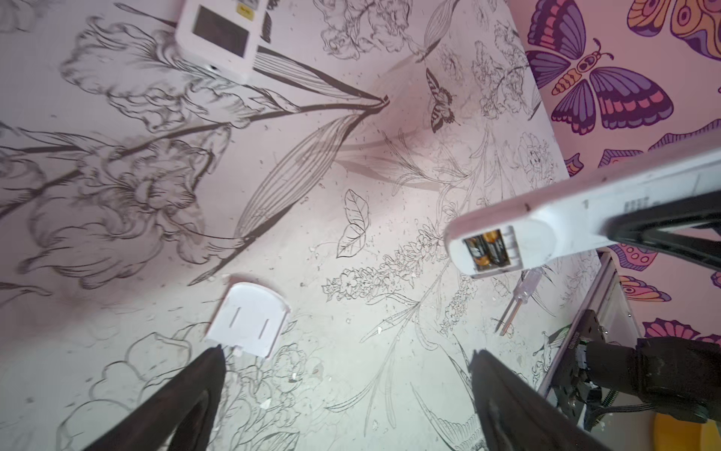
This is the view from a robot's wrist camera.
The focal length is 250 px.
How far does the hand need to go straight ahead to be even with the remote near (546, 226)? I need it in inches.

2.7 in

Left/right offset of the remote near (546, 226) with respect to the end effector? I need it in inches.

right by 4.7 in

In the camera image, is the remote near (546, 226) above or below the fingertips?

above

